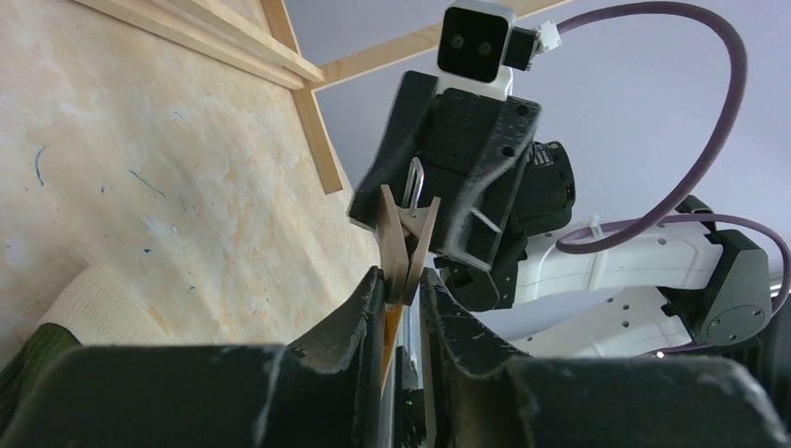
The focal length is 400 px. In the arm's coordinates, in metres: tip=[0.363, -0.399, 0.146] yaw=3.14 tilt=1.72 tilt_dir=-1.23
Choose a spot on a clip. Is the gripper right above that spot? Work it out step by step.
Clip: at (393, 252)
Going straight down, the gripper lands at: (127, 372)
Offset right in the image ~ -0.013 m (measured in the arm's xy plane; from this camera angle, the point appears right of the landing spot)
Offset up in the image ~ -0.003 m
Image right, in the arm's axes = (cos(yaw), sin(yaw)) = (cos(3.14), sin(3.14)) = (-1.000, 0.002)
Image up, in the arm's axes = (-sin(yaw), cos(yaw)) = (-0.002, -1.000)
Move = offset right * image right + offset up * image up = -0.013 * (-1.000, 0.002) + (-0.003) * (-0.002, -1.000) = (0.013, 0.003) m
Target = tip + move = (0.363, -0.399) + (0.013, 0.003) = (0.376, -0.396) m
Distance to move = sqrt(0.013**2 + 0.003**2) = 0.013 m
Lined up (within 0.02 m)? 0.013 < 0.02, so yes
